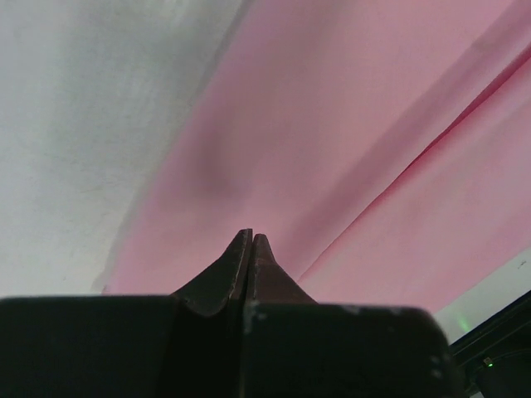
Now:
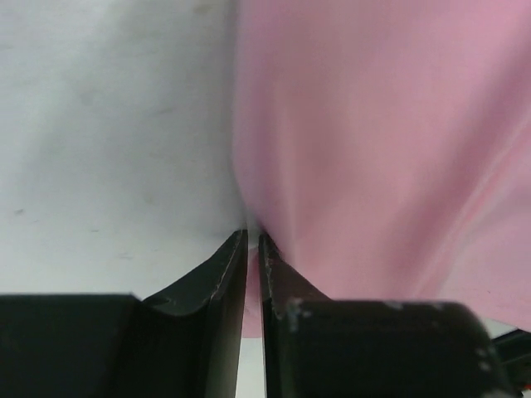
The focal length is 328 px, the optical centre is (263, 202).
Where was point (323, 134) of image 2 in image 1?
[303, 206]
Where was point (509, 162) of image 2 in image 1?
[441, 189]
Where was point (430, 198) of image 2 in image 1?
[394, 224]
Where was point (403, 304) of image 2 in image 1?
on the gripper
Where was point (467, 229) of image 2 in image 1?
[434, 236]
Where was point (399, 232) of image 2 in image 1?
[382, 250]
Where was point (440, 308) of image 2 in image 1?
on the gripper
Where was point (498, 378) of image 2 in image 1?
on the gripper
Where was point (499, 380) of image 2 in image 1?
on the gripper
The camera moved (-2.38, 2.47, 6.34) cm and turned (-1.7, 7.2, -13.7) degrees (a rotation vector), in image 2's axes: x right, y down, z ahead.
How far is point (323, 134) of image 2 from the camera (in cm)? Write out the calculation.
Match in image 1: (303, 206)
Lens distortion: small
Corrected for the turn = (303, 206) rotated by (1.7, -7.2, 13.7) degrees = (261, 201)
Disparity in y = 201 − 134 = 67 px
Pixels from centre = 201 − 202 = -1 px
Depth = (focal length × move down − pixels from centre × move ahead) / disparity = (328 × 2.47 − (-1) × 6.34) / 67 = (810.16 − (-6.34)) / 67 = 816.5 / 67 = 12.2 cm
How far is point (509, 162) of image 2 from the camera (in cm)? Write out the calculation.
Match in image 1: (441, 189)
Lens distortion: small
Corrected for the turn = (441, 189) rotated by (1.7, -7.2, 13.7) degrees = (390, 216)
Disparity in x = 390 − 509 = -119 px
Pixels from centre = 390 − 263 = 127 px
Depth = (focal length × move right − pixels from centre × move ahead) / disparity = (328 × (-2.38) − 127 × 6.34) / (-119) = (-780.64 − 805.18) / (-119) = -1585.82 / (-119) = 13.3 cm
